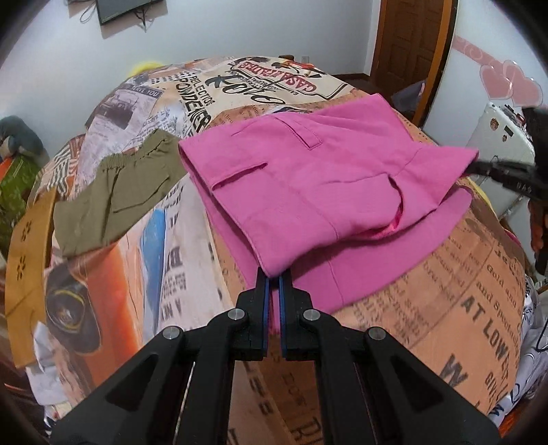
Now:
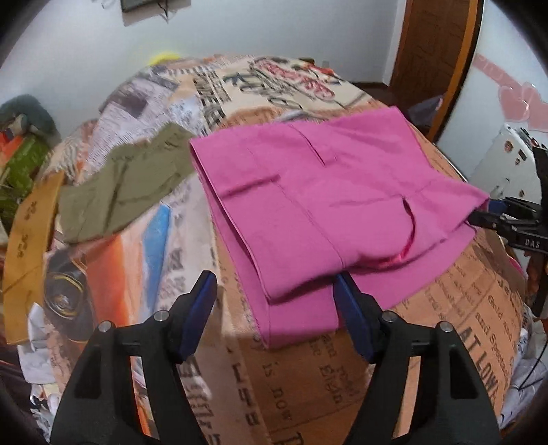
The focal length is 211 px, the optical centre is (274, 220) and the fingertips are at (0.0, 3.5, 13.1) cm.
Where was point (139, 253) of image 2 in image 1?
[138, 258]
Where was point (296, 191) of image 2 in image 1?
[285, 176]
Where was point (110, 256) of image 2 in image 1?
[109, 264]
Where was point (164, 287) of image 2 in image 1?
[167, 286]
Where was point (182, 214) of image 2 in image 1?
[177, 215]
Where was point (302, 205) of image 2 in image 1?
[292, 187]
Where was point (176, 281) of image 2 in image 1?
[177, 279]
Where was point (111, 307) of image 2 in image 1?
[115, 315]
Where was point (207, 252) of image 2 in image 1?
[205, 247]
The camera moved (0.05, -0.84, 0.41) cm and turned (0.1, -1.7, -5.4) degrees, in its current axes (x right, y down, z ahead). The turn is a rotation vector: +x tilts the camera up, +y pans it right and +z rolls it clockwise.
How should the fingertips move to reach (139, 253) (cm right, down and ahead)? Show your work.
Same point in image 1: (138, 258)
Lens distortion: too large to triangulate
Estimated depth ≈ 20.8 cm
Right of the camera ≈ -15.9 cm
Down from the camera ≈ 3.9 cm
Offset = (right, down, depth) - fingertips = (-15.9, 3.9, 20.8) - (0.0, 3.5, 13.1) = (-15.9, 0.4, 7.7) cm
Between the fingers? no
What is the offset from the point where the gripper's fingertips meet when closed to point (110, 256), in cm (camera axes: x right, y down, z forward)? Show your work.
Same point in image 1: (109, 264)
Lens distortion: too large to triangulate
Estimated depth ≈ 21.7 cm
Right of the camera ≈ -22.1 cm
Down from the camera ≈ 4.8 cm
Offset = (right, down, depth) - fingertips = (-22.1, 4.8, 21.7) - (0.0, 3.5, 13.1) = (-22.1, 1.3, 8.6) cm
Between the fingers? no
